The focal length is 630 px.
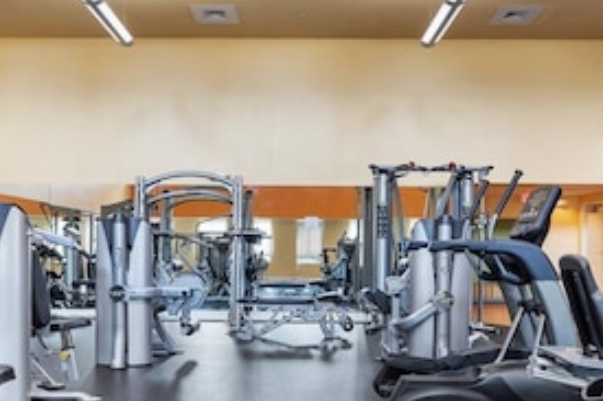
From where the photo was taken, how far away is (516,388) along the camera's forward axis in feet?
11.9

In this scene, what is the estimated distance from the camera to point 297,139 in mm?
9887

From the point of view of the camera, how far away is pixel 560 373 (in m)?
3.58

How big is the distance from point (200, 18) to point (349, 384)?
6021mm

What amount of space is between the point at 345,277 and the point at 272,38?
384cm

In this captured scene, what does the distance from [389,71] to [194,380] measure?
21.1 ft

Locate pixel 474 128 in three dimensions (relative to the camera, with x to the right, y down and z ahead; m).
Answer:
(2.61, -1.06, 9.86)

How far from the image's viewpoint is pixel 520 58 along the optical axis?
32.9 feet

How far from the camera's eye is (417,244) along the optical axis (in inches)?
179

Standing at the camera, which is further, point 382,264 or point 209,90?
point 209,90

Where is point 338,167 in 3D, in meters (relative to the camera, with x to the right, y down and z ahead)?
(0.56, -0.47, 9.87)

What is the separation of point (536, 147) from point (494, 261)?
20.2 feet

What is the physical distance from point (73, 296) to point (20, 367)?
167 inches

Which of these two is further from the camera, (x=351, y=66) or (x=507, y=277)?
(x=351, y=66)

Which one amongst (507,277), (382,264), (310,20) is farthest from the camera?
(310,20)

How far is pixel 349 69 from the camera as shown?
9995mm

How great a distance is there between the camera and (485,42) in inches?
395

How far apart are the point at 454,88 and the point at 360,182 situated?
2.02 meters

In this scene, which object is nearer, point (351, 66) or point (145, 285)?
point (145, 285)

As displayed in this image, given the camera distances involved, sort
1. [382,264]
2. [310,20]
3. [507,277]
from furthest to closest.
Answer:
1. [310,20]
2. [382,264]
3. [507,277]

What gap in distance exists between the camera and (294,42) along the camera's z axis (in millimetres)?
10017

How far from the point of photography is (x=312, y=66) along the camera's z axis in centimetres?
1000

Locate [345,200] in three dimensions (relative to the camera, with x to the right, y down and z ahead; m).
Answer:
(0.67, 0.03, 9.96)
